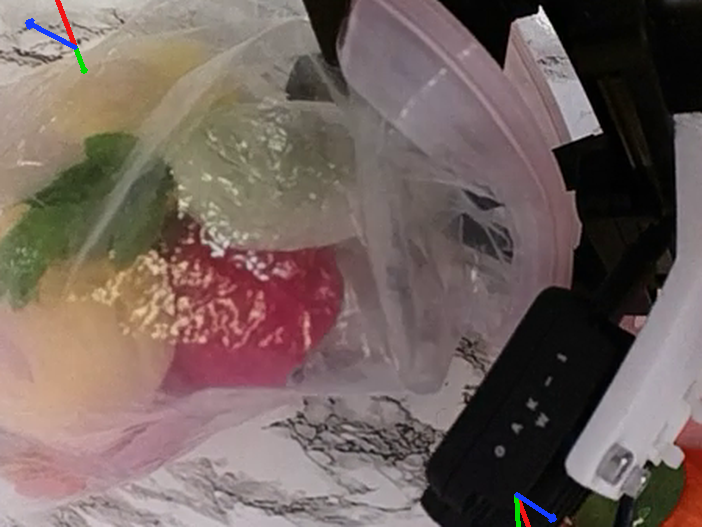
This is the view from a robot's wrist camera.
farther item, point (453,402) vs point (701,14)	point (453,402)
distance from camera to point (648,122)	3.4 in
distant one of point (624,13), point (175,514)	point (175,514)
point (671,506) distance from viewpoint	9.6 in
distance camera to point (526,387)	3.5 in
